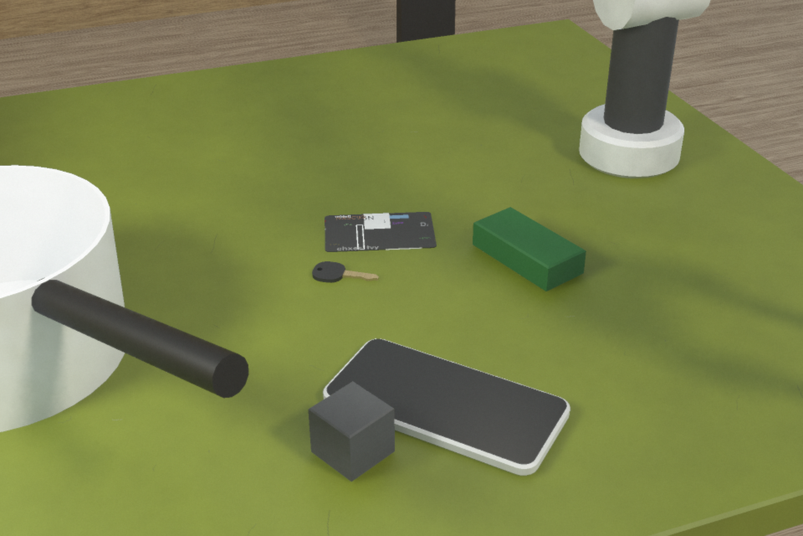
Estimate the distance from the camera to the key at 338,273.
76.6 centimeters
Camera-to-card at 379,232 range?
81.8 centimeters
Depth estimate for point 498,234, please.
77.4 centimeters
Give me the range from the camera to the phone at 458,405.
63.5 centimeters
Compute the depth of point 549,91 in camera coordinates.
104.4 centimeters
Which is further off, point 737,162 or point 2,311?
point 737,162
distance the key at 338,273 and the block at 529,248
14.1 centimeters
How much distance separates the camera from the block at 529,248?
75.8 centimeters
